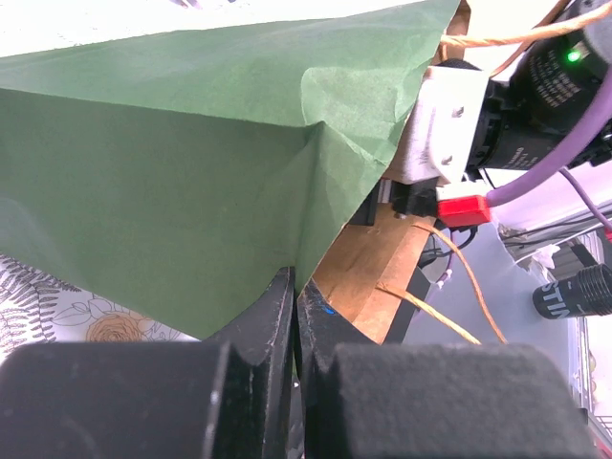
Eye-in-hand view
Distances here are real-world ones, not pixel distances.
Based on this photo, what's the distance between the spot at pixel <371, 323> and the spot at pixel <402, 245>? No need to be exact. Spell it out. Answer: Six centimetres.
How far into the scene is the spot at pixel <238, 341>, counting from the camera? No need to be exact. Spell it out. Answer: Eight centimetres.
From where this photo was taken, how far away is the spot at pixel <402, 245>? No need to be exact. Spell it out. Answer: Twenty-two centimetres.
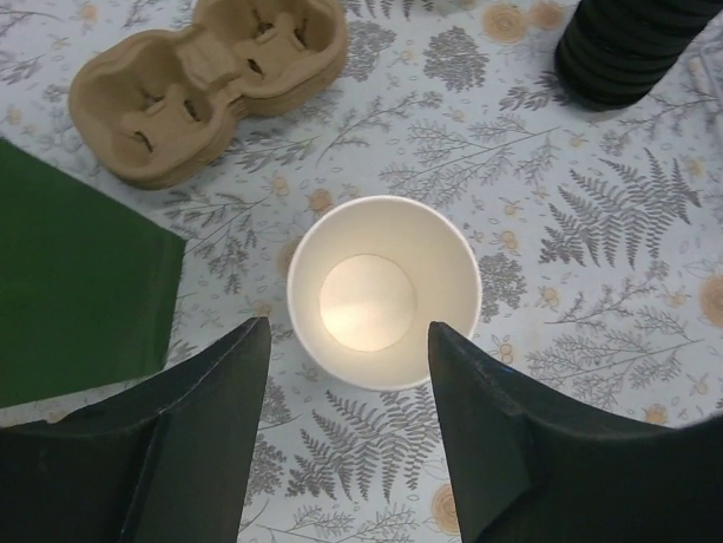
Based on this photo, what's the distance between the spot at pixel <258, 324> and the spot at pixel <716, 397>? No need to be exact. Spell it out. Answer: Forty-three centimetres.
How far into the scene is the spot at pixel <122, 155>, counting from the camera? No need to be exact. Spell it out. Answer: Thirty-four centimetres.
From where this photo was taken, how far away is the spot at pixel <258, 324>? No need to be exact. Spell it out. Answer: Fourteen centimetres.
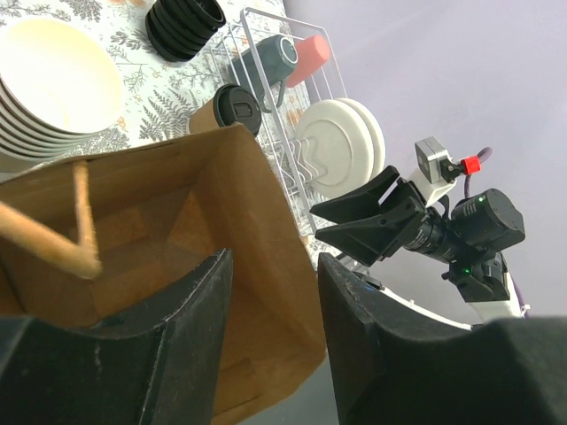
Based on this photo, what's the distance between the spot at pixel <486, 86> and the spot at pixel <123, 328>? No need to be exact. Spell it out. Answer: Eighty-five centimetres.
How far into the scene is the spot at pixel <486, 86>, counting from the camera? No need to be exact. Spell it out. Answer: Seventy-two centimetres.
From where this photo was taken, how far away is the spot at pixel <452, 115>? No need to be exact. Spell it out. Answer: Seventy-six centimetres.
